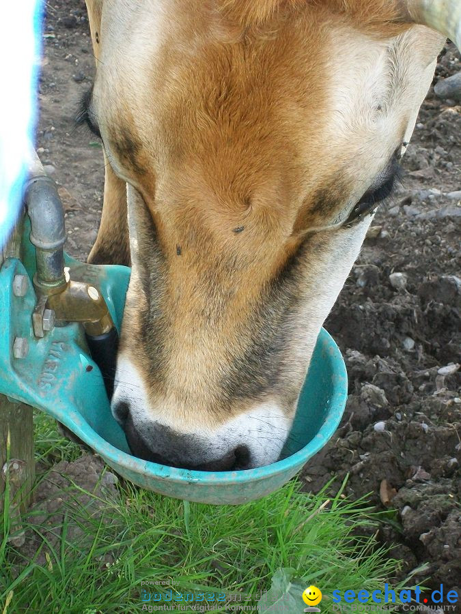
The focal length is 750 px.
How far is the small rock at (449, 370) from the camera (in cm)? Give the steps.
Opposite edges: (438, 374), (460, 365)
Real span: about 10.7 cm
Apparent span = sqrt((460 - 438)^2 + (374 - 365)^2) = 24 px
Depth = focal length * real span / apparent span = 750 * 10.7 / 24 = 334.4 cm
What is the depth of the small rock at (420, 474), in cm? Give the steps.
Opposite edges: (412, 476), (431, 476)
Real span: about 7.3 cm
Apparent span = 431 - 412 = 19 px
Depth = focal length * real span / apparent span = 750 * 7.3 / 19 = 288.2 cm
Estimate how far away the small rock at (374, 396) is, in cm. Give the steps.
Opposite edges: (360, 388), (388, 402)
Real span: about 13.0 cm
Apparent span = sqrt((388 - 360)^2 + (402 - 388)^2) = 31 px
Depth = focal length * real span / apparent span = 750 * 13.0 / 31 = 314.5 cm
